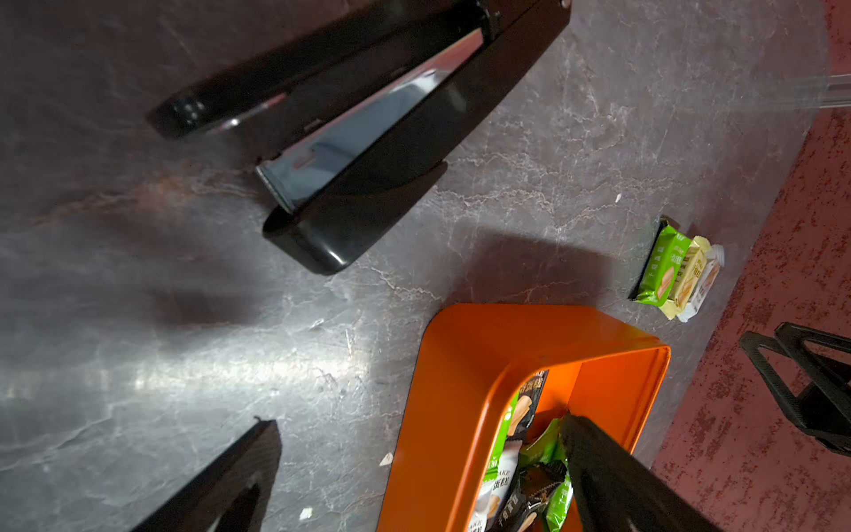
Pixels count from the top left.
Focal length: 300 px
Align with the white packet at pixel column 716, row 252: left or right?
Right.
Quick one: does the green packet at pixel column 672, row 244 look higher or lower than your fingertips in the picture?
Higher.
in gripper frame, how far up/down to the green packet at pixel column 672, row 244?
Down: 0.9 inches.
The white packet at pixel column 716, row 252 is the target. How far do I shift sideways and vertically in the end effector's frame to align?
Right: 13.6 inches; down: 2.3 inches.
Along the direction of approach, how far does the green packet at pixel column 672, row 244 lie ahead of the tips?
7.6 inches.
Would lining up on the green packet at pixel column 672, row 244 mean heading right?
Yes.
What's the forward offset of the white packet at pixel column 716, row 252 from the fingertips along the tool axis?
10.1 inches.
